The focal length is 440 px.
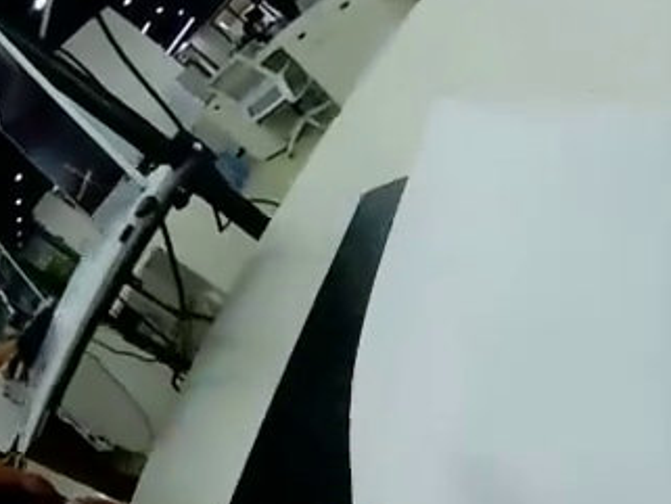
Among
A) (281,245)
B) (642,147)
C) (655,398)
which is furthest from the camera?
(281,245)

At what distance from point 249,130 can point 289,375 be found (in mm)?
3205

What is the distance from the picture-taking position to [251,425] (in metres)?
0.270

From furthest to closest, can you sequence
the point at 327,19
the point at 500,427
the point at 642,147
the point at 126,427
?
the point at 327,19 → the point at 126,427 → the point at 642,147 → the point at 500,427

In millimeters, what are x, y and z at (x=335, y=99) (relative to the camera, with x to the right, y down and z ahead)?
(-3, -981, 2708)

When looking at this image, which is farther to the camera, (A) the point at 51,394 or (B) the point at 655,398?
(A) the point at 51,394

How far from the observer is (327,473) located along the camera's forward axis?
197mm

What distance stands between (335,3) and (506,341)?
268.6 centimetres

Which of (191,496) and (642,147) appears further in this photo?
(191,496)

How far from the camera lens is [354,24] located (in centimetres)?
223.5

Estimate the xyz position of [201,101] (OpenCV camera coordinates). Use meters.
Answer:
(-1.099, -1.286, 3.429)

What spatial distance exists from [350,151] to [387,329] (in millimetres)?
272

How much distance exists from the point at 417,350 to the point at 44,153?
48.0 centimetres

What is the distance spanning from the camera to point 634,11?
0.264m

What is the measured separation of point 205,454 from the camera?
0.948 feet

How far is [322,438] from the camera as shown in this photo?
217 mm

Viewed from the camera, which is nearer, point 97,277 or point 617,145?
point 617,145

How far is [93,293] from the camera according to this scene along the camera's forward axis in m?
0.319

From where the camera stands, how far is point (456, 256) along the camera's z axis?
0.754 ft

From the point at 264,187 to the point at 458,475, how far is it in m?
3.110

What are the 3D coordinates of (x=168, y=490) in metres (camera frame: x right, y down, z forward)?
(-0.136, 0.185, 0.296)

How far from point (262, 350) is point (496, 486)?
22.1 centimetres

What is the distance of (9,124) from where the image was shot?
0.433 metres
